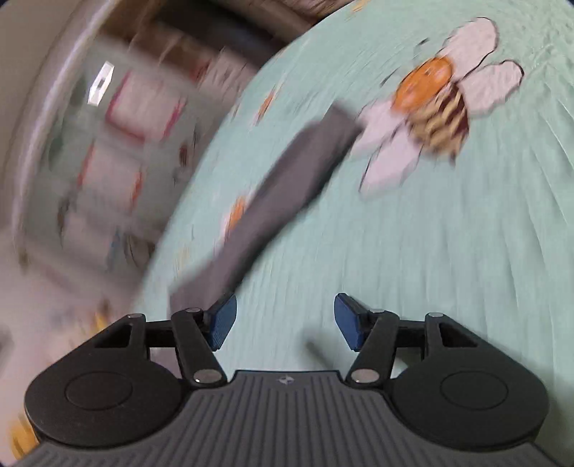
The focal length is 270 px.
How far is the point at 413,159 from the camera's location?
0.485 feet

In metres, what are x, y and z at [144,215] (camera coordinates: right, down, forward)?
(-1.330, -0.185, 2.203)

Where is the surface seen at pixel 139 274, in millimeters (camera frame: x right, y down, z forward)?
(-1499, 390, 2371)

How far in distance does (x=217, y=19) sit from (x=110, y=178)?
232.8 centimetres

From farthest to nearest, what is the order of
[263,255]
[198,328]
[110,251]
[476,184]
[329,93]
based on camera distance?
[110,251], [329,93], [263,255], [476,184], [198,328]

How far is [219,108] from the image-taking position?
81.07 inches

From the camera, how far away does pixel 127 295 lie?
237.3cm

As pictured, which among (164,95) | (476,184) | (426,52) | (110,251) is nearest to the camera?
(476,184)

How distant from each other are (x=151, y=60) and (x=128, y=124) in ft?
1.970

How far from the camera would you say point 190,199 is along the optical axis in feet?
3.399

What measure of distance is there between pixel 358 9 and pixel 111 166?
2.316m

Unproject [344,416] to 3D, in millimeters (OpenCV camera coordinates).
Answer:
(12, 38, 46)

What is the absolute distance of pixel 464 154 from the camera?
0.115 m

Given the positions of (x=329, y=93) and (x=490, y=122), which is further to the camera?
(x=329, y=93)

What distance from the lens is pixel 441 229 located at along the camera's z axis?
11.5 centimetres

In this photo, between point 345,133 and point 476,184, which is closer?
point 476,184

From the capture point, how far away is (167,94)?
1.867 metres

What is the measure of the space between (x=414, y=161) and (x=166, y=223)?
248.1 cm

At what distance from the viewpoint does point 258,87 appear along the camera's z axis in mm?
913

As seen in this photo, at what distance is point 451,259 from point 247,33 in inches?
144.37

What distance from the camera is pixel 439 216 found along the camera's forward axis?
0.118m

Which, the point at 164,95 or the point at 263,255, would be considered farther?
the point at 164,95

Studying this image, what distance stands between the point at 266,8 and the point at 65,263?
10.275ft
